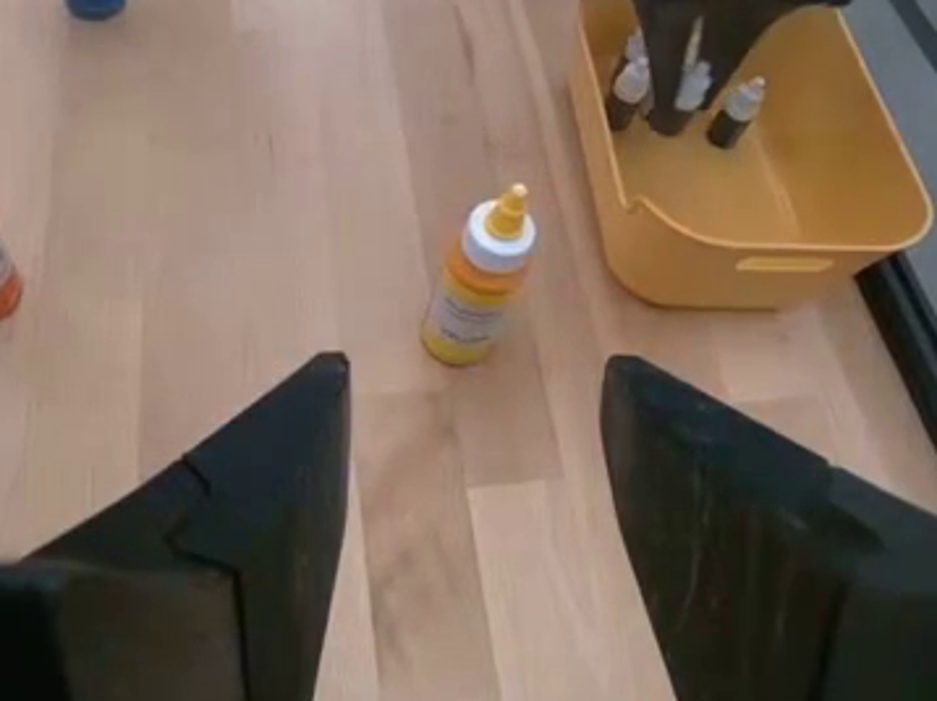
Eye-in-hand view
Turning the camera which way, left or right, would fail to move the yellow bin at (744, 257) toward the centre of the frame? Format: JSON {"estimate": "left"}
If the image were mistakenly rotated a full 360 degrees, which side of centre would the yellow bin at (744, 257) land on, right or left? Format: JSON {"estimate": "right"}
